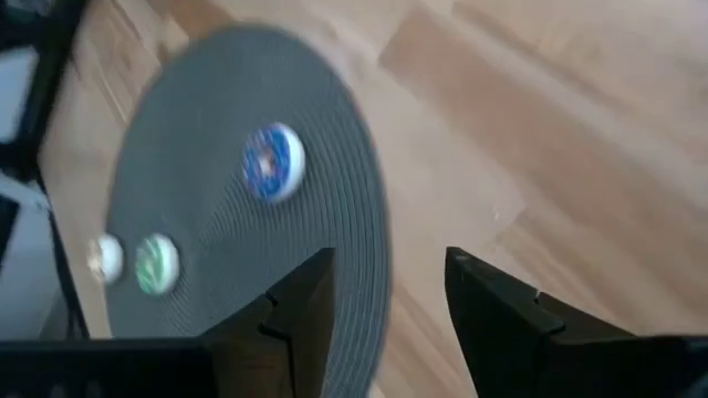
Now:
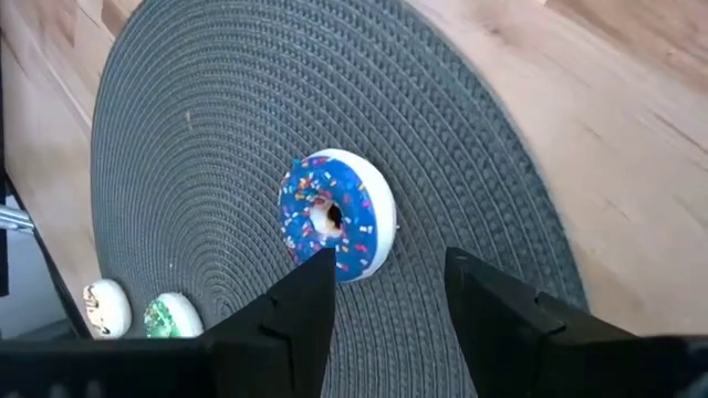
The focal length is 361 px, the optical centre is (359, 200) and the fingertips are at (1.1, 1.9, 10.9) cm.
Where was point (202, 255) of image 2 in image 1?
[189, 206]
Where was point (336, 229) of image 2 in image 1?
[271, 170]
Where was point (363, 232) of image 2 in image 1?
[283, 166]
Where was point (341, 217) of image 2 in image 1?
[274, 161]
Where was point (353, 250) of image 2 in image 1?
[276, 177]
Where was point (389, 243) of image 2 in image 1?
[300, 175]
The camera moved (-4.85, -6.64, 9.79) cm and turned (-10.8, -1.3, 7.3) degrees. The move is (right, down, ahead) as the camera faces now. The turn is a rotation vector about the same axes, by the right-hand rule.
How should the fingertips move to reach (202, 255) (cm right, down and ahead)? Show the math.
In image 1: (189, 206)
Lens distortion: small
Corrected for the turn = (189, 206) rotated by (10.8, 1.3, -7.3) degrees = (195, 159)
Parallax in y = 159 - 255 = -96 px
Pixels from centre = 159 - 200 = -41 px
Depth = (focal length × move down - pixels from centre × move ahead) / parallax = (361 × (-6.64) - (-41) × 9.79) / (-96) = (-2397.04 - (-401.39)) / (-96) = -1995.65 / (-96) = 20.8 cm
Right of the camera = (x - centre x) × depth / focal length = (202 - 359) × 20.8 / 361 = -9.0 cm
Down from the camera = (y - centre y) × depth / focal length = (255 - 200) × 20.8 / 361 = 3.2 cm
From the fingertips = (right, down, depth) - fingertips = (-9.0, 3.2, 20.8) - (1.1, 1.9, 10.9) = (-10.1, 1.3, 9.9) cm
Between the fingers? no
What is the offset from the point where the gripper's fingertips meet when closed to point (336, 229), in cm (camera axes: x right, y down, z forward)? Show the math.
In image 1: (271, 170)
Lens distortion: small
Corrected for the turn = (271, 170) rotated by (10.8, 1.3, -7.3) degrees = (269, 112)
Parallax in y = 112 - 229 = -117 px
Pixels from centre = 112 - 200 = -88 px
Depth = (focal length × move down - pixels from centre × move ahead) / parallax = (361 × (-6.64) - (-88) × 9.79) / (-117) = (-2397.04 - (-861.52)) / (-117) = -1535.52 / (-117) = 13.1 cm
Right of the camera = (x - centre x) × depth / focal length = (336 - 359) × 13.1 / 361 = -0.8 cm
Down from the camera = (y - centre y) × depth / focal length = (229 - 200) × 13.1 / 361 = 1.1 cm
From the fingertips = (right, down, depth) - fingertips = (-0.8, 1.1, 13.1) - (1.1, 1.9, 10.9) = (-1.9, -0.8, 2.2) cm
Between the fingers? no
